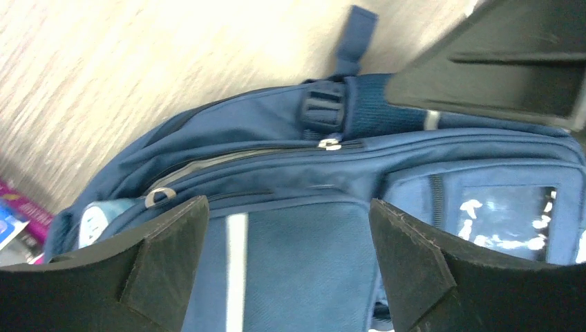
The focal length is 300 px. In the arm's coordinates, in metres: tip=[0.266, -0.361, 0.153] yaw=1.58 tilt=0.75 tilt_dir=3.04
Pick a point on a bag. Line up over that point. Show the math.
Bag: pixel (296, 151)
Going straight down, the gripper lands at: (281, 188)
Offset right in the picture ≈ 0.011 m
Offset up in the picture ≈ 0.021 m
Picture right, in the arm's axes = (cos(yaw), sin(yaw)) = (cos(1.58), sin(1.58)) = (-0.009, 1.000)
Picture up, in the arm's axes = (-sin(yaw), cos(yaw)) = (-1.000, -0.009)
Move = offset right × picture right + offset up × picture up = 0.011 × (-0.009, 1.000) + 0.021 × (-1.000, -0.009) = (-0.021, 0.011) m
Goal = tip + move = (0.266, -0.361) + (-0.021, 0.011) = (0.245, -0.350) m
Distance to move = √((-0.021)² + 0.011²) = 0.024 m
Already lined up (within 0.02 m)? 0.024 ≥ 0.02, so no
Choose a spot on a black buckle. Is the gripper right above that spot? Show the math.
Black buckle: pixel (322, 108)
Going straight down, the gripper lands at: (281, 188)
Offset right in the picture ≈ 0.035 m
Offset up in the picture ≈ 0.053 m
Picture right, in the arm's axes = (cos(yaw), sin(yaw)) = (cos(1.58), sin(1.58)) = (-0.009, 1.000)
Picture up, in the arm's axes = (-sin(yaw), cos(yaw)) = (-1.000, -0.009)
Move = offset right × picture right + offset up × picture up = 0.035 × (-0.009, 1.000) + 0.053 × (-1.000, -0.009) = (-0.053, 0.035) m
Goal = tip + move = (0.266, -0.361) + (-0.053, 0.035) = (0.213, -0.326) m
Distance to move = √((-0.053)² + 0.035²) = 0.064 m
Lined up (within 0.02 m)? 0.064 ≥ 0.02, so no
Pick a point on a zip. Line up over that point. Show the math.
Zip: pixel (436, 181)
Going straight down, the gripper lands at: (281, 188)
Offset right in the picture ≈ 0.111 m
Offset up in the picture ≈ 0.000 m
Picture right, in the arm's axes = (cos(yaw), sin(yaw)) = (cos(1.58), sin(1.58)) = (-0.009, 1.000)
Picture up, in the arm's axes = (-sin(yaw), cos(yaw)) = (-1.000, -0.009)
Move = offset right × picture right + offset up × picture up = 0.111 × (-0.009, 1.000) + 0.000 × (-1.000, -0.009) = (-0.001, 0.111) m
Goal = tip + move = (0.266, -0.361) + (-0.001, 0.111) = (0.265, -0.250) m
Distance to move = √((-0.001)² + 0.111²) = 0.111 m
Already lined up (within 0.02 m)? 0.111 ≥ 0.02, so no
